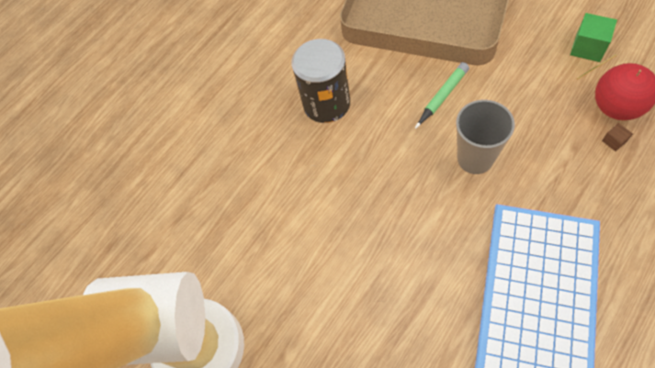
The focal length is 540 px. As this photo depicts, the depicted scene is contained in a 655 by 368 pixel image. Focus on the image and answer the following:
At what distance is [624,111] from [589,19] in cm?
16.2

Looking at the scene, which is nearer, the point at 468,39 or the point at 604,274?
the point at 604,274

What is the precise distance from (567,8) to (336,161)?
0.451 m

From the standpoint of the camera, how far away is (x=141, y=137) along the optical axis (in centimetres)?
84.6

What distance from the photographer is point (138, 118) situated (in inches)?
33.96

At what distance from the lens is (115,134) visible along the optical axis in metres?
0.854

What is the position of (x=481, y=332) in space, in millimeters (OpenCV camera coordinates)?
(186, 180, 642)

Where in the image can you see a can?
(321, 80)

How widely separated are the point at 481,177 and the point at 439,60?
0.214 meters

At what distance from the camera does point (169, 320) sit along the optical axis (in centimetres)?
48.6

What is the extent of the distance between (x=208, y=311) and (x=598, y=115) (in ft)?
1.985

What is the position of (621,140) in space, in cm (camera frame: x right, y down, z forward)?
(39.5, -5.8, 72.3)

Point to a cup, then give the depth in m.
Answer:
(484, 131), 0.742 m

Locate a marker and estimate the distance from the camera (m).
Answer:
[444, 93], 0.799 m

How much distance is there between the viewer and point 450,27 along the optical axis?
869mm

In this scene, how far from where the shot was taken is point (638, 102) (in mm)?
708

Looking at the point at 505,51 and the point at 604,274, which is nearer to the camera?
the point at 604,274

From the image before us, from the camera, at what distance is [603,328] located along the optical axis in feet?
2.104

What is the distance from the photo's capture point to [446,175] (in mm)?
755

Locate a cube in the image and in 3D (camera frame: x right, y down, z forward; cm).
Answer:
[616,137], at (39.0, -6.3, 72.6)
